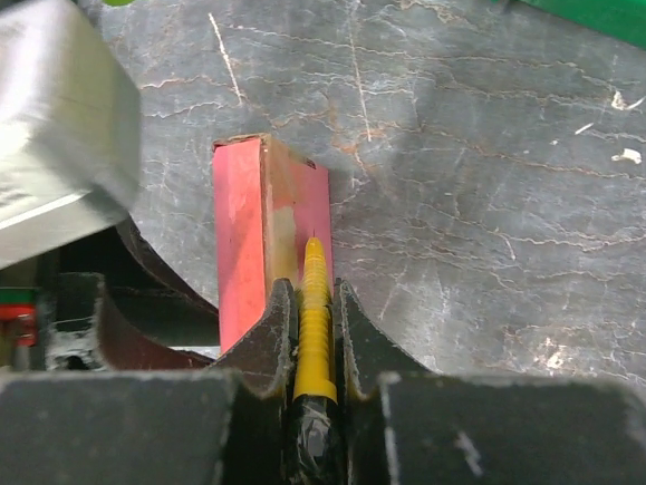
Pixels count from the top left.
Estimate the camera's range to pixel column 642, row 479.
0.030 m
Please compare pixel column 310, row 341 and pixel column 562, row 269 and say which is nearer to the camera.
Pixel column 310, row 341
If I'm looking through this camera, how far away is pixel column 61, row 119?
0.066 m
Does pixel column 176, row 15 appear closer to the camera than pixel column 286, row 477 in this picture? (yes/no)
No
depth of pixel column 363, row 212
0.240 m
